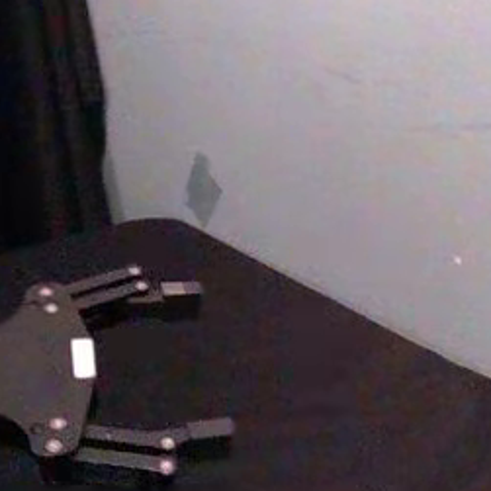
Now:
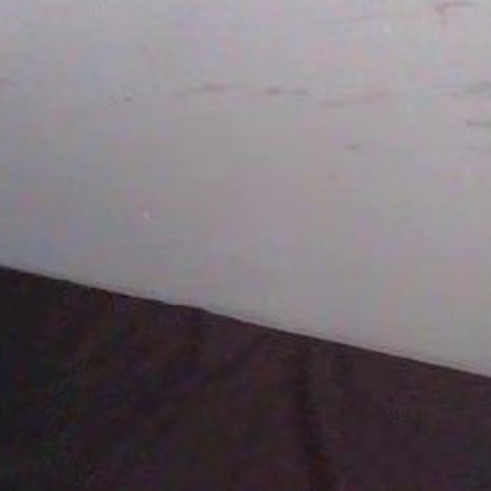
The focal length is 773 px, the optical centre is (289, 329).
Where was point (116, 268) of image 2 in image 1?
[395, 302]
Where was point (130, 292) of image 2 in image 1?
[402, 331]
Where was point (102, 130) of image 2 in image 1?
[441, 151]
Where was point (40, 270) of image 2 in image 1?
[300, 276]
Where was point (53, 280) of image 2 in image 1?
[316, 293]
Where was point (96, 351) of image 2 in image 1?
[366, 395]
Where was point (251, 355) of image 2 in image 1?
out of view
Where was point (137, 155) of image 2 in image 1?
[476, 190]
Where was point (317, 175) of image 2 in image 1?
out of view
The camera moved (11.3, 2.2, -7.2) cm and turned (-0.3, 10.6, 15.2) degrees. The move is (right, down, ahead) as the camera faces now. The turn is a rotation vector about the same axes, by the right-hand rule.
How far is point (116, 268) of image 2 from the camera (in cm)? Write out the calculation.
Same point in image 1: (395, 302)
Lens distortion: small
Without the rotation = (395, 302) rotated by (0.3, -10.6, -15.2) degrees = (242, 290)
Shift in x = 242 - 116 = 126 px
Pixels from centre = 242 - 289 = -47 px
Depth = (focal length * move right - pixels from centre * move ahead) / shift = (773 * 11.3 - (-47) * (-7.2)) / 126 = (8734.9 - 338.4) / 126 = 8396.5 / 126 = 66.6 cm
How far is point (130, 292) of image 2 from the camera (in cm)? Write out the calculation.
Same point in image 1: (402, 331)
Lens distortion: small
Without the rotation = (402, 331) rotated by (0.3, -10.6, -15.2) degrees = (256, 316)
Shift in x = 256 - 130 = 126 px
Pixels from centre = 256 - 289 = -33 px
Depth = (focal length * move right - pixels from centre * move ahead) / shift = (773 * 11.3 - (-33) * (-7.2)) / 126 = (8734.9 - 237.6) / 126 = 8497.3 / 126 = 67.4 cm
